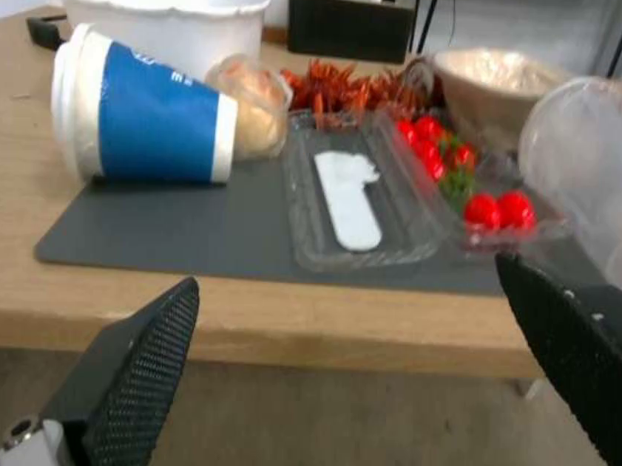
(1) What distance is the surface at [168, 301] from the camera at? A rough figure will do.
Solution: 10 cm.
(2) What's the range from the camera to the surface at [532, 444]? A rough figure will do.
Solution: 99 cm.
(3) Give me the range from the camera to the surface at [502, 358]. A rough figure will do.
Solution: 20 cm.
(4) distance from the surface at [551, 54] to the surface at [532, 444]? A rough figure will do.
Solution: 268 cm.
(5) Looking from the camera, how much further away is the surface at [551, 54] than the surface at [285, 107]? A rough figure will do.
Solution: 247 cm.
